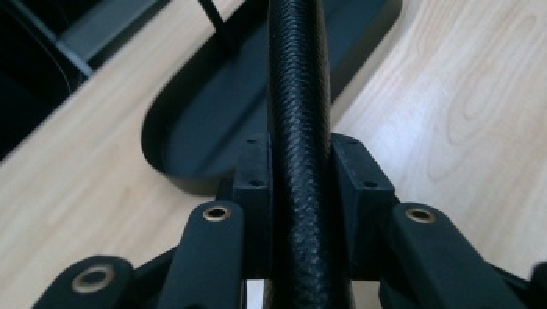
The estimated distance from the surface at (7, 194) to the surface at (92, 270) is 422 mm.
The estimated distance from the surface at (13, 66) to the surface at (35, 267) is 1656 mm.
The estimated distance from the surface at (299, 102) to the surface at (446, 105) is 172 mm.
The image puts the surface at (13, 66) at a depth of 1518 mm.
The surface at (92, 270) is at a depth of 60 mm.
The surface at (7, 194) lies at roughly 381 mm from the camera.
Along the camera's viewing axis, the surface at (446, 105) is 234 mm out.
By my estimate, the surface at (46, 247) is 305 mm from the camera.
